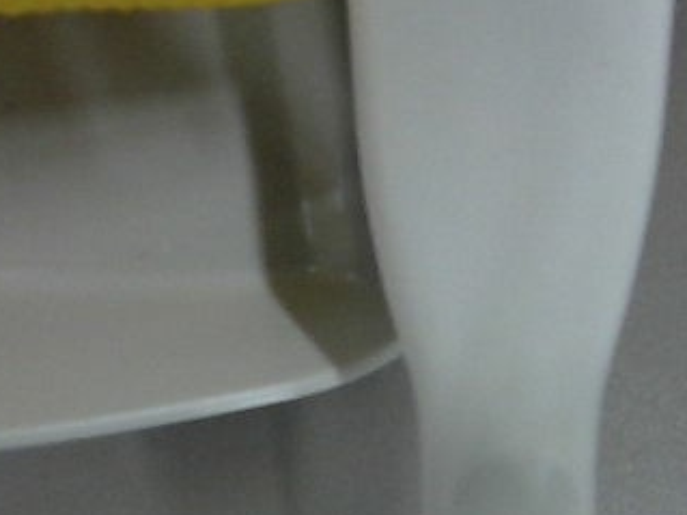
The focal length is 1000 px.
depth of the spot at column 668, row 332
19.9 cm
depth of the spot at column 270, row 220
18.9 cm
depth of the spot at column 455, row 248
12.8 cm
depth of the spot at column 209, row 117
18.3 cm
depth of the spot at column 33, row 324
18.5 cm
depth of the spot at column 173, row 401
16.7 cm
